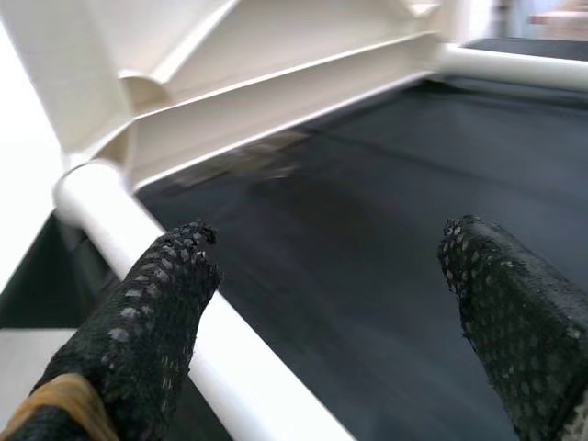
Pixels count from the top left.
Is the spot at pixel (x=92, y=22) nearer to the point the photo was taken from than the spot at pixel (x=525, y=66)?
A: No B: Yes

B: Yes

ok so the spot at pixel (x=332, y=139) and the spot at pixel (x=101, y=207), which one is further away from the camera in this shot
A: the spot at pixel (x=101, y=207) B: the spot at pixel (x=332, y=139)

B: the spot at pixel (x=332, y=139)

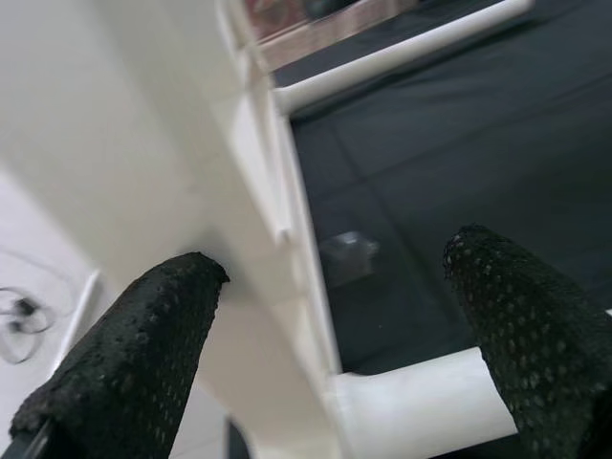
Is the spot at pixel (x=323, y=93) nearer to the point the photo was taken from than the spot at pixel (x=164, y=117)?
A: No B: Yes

A: No

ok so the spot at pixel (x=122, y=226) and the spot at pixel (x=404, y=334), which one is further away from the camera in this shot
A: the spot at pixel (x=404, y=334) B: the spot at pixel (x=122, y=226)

A: the spot at pixel (x=404, y=334)

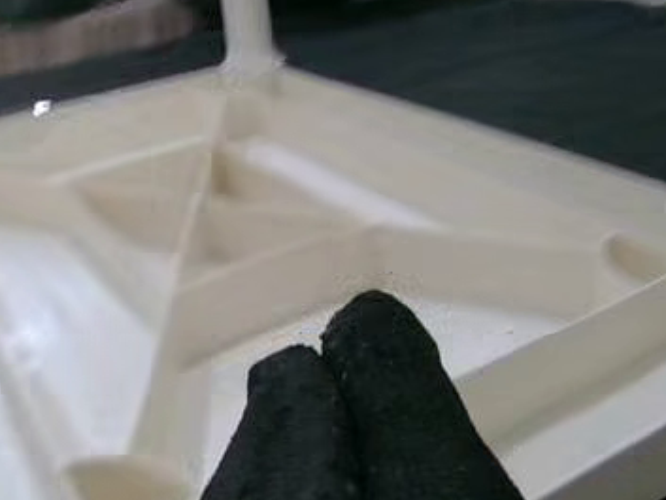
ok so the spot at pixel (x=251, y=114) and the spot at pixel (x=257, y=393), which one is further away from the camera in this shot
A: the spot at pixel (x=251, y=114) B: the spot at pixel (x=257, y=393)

A: the spot at pixel (x=251, y=114)

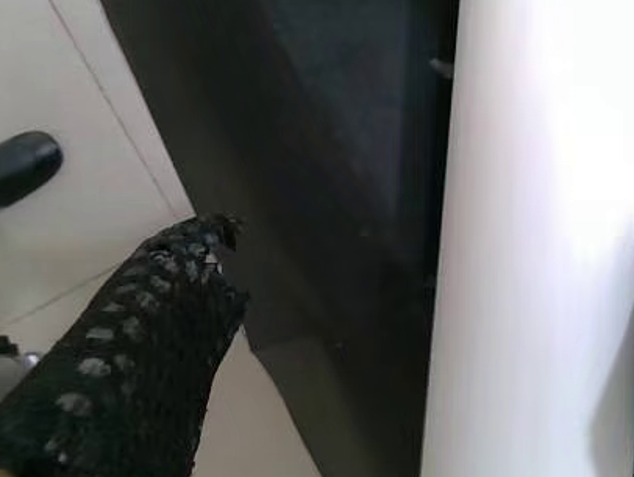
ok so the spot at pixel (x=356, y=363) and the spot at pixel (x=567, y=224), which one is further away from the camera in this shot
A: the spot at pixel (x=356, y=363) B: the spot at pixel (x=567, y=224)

A: the spot at pixel (x=356, y=363)

